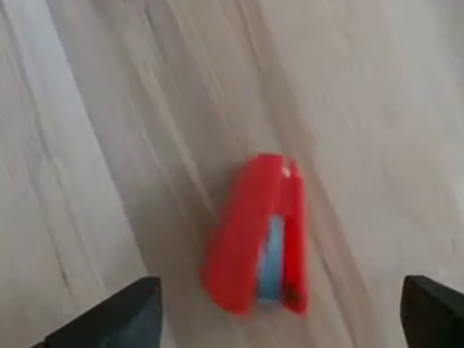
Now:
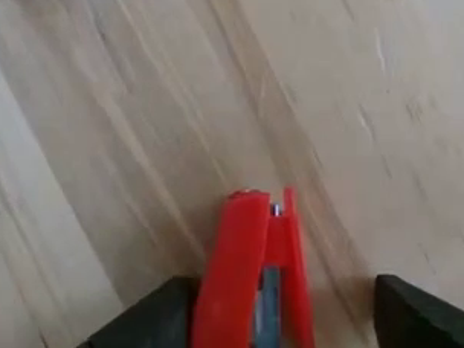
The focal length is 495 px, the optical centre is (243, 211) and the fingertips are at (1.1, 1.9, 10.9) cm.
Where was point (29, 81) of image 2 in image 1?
[82, 48]
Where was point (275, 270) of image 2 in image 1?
[280, 220]
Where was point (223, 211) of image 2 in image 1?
[238, 170]
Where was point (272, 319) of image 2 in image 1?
[274, 259]
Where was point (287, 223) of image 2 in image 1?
[295, 183]
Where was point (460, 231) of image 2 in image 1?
[416, 213]
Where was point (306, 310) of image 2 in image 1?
[302, 255]
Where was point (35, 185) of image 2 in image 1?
[74, 135]
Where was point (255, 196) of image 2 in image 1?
[270, 158]
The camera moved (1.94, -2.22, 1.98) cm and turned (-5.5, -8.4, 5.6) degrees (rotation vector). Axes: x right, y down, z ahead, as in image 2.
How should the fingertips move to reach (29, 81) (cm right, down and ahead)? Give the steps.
Match in image 1: (82, 48)
Lens distortion: small
Without the rotation = (82, 48) rotated by (5.5, 8.4, -5.6) degrees = (138, 14)
Parallax in x = 138 - 29 = 109 px
Pixels from centre = 138 - 243 = -105 px
Depth = (focal length × move right - pixels from centre × move ahead) / parallax = (495 × 1.94 - (-105) × 1.98) / 109 = (960.3 - (-207.9)) / 109 = 1168.2 / 109 = 10.7 cm
Right of the camera = (x - centre x) × depth / focal length = (29 - 243) × 10.7 / 495 = -4.6 cm
Down from the camera = (y - centre y) × depth / focal length = (81 - 211) × 10.7 / 495 = -2.8 cm
From the fingertips = (right, down, depth) - fingertips = (-4.6, -2.8, 10.7) - (1.1, 1.9, 10.9) = (-5.7, -4.7, -0.2) cm
Between the fingers? no
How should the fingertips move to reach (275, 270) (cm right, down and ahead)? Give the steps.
Match in image 1: (280, 220)
Lens distortion: small
Without the rotation = (280, 220) rotated by (5.5, 8.4, -5.6) degrees = (353, 165)
Parallax in y = 165 - 270 = -105 px
Pixels from centre = 165 - 211 = -46 px
Depth = (focal length × move down - pixels from centre × move ahead) / parallax = (495 × (-2.22) - (-46) × 1.98) / (-105) = (-1098.9 - (-91.08)) / (-105) = -1007.82 / (-105) = 9.6 cm
Right of the camera = (x - centre x) × depth / focal length = (275 - 243) × 9.6 / 495 = 0.6 cm
Down from the camera = (y - centre y) × depth / focal length = (270 - 211) × 9.6 / 495 = 1.1 cm
From the fingertips = (right, down, depth) - fingertips = (0.6, 1.1, 9.6) - (1.1, 1.9, 10.9) = (-0.5, -0.8, -1.3) cm
Between the fingers? maybe
